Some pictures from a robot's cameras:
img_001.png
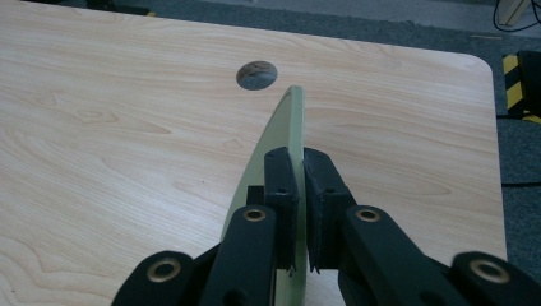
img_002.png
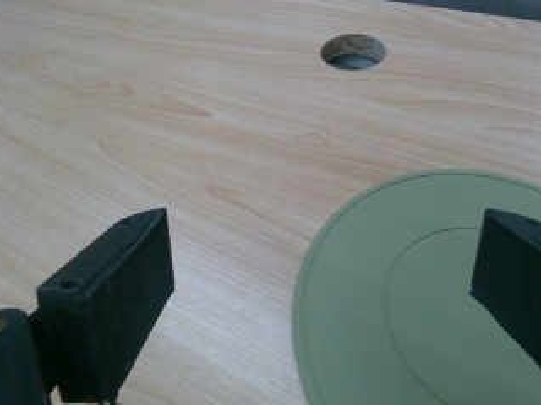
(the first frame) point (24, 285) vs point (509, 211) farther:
point (509, 211)
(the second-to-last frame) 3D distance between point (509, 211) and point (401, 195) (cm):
83.2
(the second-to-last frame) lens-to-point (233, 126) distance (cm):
29.3
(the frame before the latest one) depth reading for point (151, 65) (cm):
36.1
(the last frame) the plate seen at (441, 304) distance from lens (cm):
15.0
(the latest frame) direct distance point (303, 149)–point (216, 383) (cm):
13.4
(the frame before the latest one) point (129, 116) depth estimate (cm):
31.8
